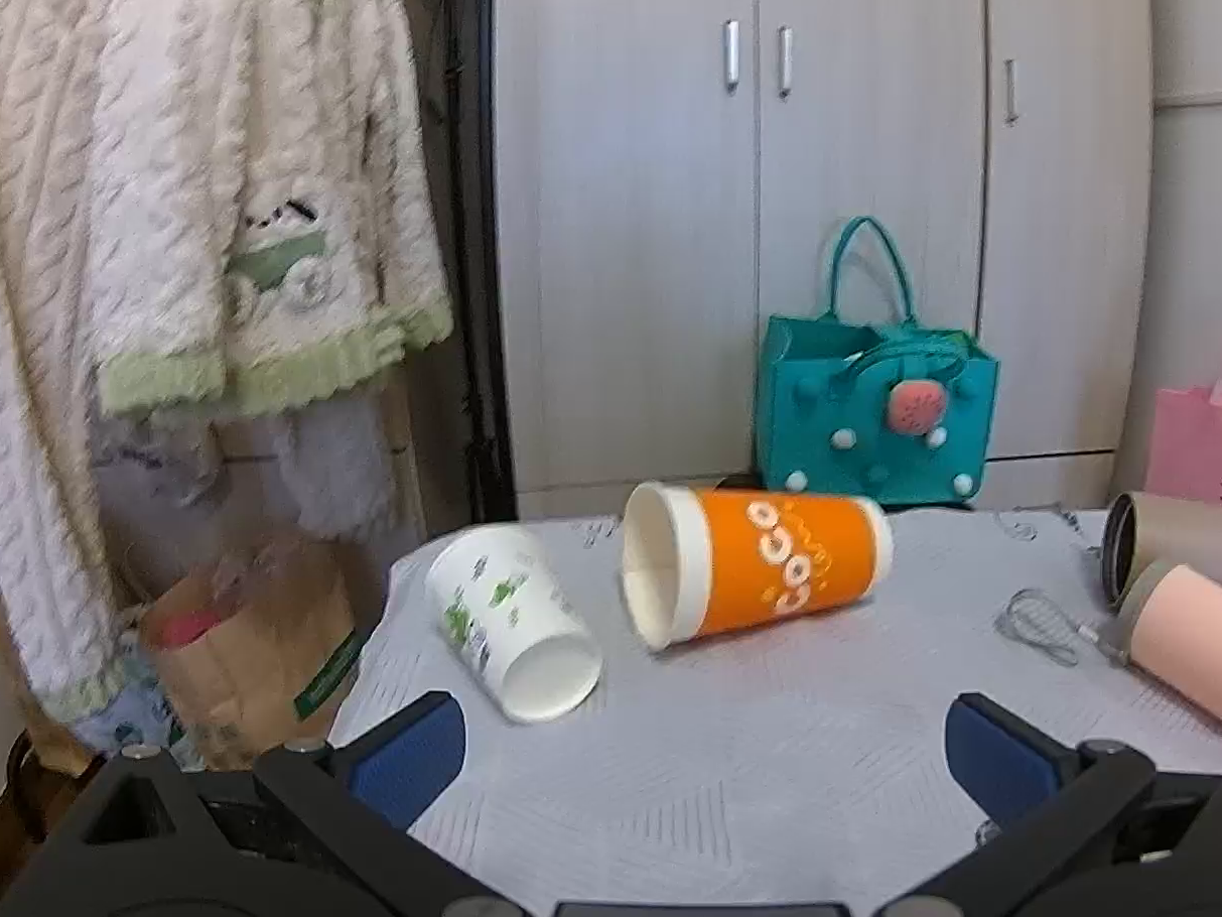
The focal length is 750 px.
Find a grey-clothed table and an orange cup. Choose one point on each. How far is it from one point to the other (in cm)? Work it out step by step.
Grey-clothed table: at (739, 769), depth ≈ 31.6 cm
Orange cup: at (760, 567), depth ≈ 37.4 cm
Difference across the image ≈ 8.6 cm
Depth difference = 37.4 − 31.6 = 5.8 cm
Distance = √(difference across the image² + depth difference²) = √(8.6² + 5.8²) = 10.4 cm
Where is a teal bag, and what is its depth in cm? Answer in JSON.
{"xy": [875, 411], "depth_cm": 88.6}
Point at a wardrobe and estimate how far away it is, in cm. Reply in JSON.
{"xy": [790, 154], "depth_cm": 92.7}
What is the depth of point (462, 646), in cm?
34.6
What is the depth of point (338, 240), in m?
0.628
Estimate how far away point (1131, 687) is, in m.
0.360
